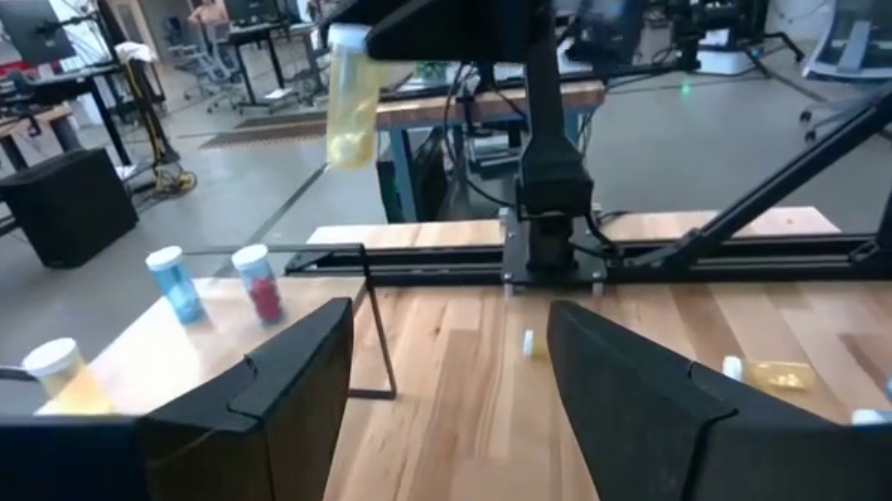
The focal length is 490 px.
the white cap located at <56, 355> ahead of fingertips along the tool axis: 15.0 cm.
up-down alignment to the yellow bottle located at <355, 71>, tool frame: Up: 5.3 cm.
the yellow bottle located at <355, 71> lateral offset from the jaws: Left: 3.3 cm.
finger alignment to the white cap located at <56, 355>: Left: 22.8 cm; down: 10.9 cm.
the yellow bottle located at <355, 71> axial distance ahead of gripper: 9.5 cm.
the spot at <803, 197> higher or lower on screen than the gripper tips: Higher.
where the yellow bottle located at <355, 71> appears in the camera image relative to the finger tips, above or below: Above.
